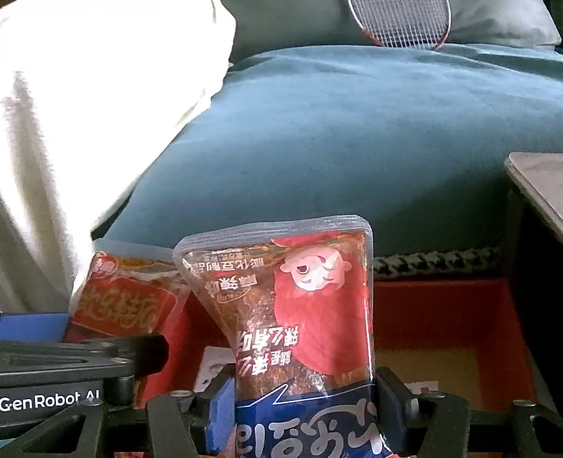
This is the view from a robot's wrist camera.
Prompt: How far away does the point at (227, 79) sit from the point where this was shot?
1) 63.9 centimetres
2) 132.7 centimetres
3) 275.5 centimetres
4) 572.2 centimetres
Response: 1

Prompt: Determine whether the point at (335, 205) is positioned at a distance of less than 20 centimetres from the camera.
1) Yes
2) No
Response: 2

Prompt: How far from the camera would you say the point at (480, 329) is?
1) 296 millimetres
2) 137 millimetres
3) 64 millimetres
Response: 1

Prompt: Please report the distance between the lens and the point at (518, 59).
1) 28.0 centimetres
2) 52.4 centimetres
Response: 2

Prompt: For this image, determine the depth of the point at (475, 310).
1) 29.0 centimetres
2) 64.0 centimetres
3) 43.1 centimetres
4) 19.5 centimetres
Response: 1

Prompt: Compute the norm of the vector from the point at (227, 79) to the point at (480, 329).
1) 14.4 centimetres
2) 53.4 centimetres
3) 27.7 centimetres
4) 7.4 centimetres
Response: 2

